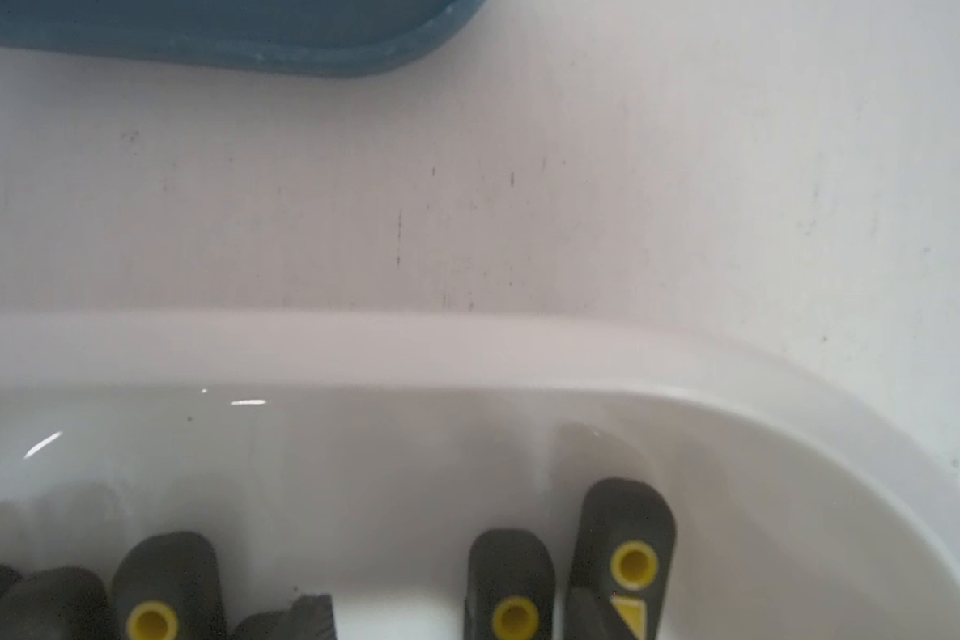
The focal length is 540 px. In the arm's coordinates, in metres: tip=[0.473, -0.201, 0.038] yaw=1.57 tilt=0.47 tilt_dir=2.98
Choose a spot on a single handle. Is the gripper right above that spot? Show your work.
Single handle: pixel (511, 621)
Spot straight below the gripper: (404, 552)
Error right in the picture ~ 0.017 m
Error up in the picture ~ -0.003 m
Picture right, in the arm's axes = (cos(yaw), sin(yaw)) = (cos(1.57), sin(1.57)) = (0.001, 1.000)
Picture up, in the arm's axes = (-sin(yaw), cos(yaw)) = (-1.000, 0.001)
Move = error right * picture right + error up * picture up = 0.017 * (0.001, 1.000) + (-0.003) * (-1.000, 0.001) = (0.003, 0.017) m
Target = tip + move = (0.473, -0.201) + (0.003, 0.017) = (0.476, -0.184) m
Length of the move = sqrt(0.003**2 + 0.017**2) = 0.017 m
Lined up (within 0.02 m)? 0.017 < 0.02, so yes
